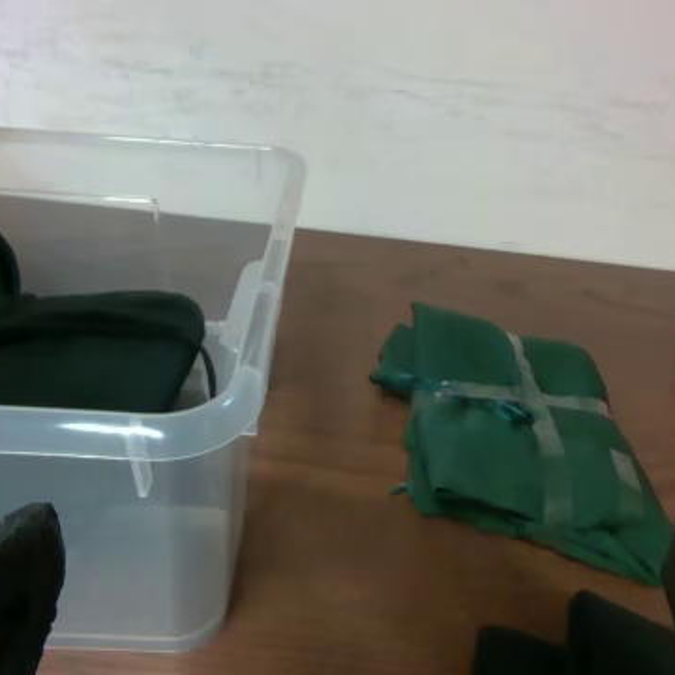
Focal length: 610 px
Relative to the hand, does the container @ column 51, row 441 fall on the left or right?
Easy: left.
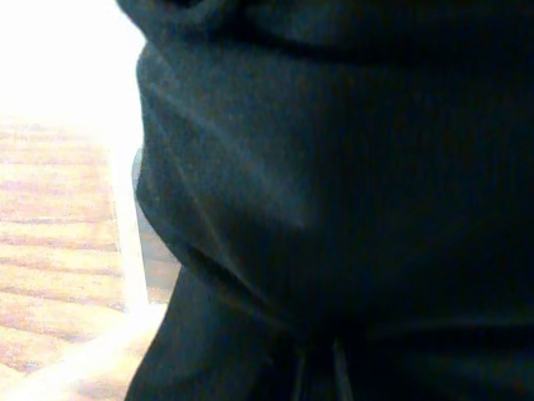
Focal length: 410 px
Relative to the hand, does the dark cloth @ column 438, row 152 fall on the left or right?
Easy: right.
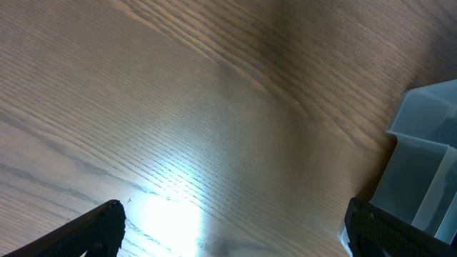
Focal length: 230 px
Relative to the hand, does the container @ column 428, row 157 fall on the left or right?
Easy: right.
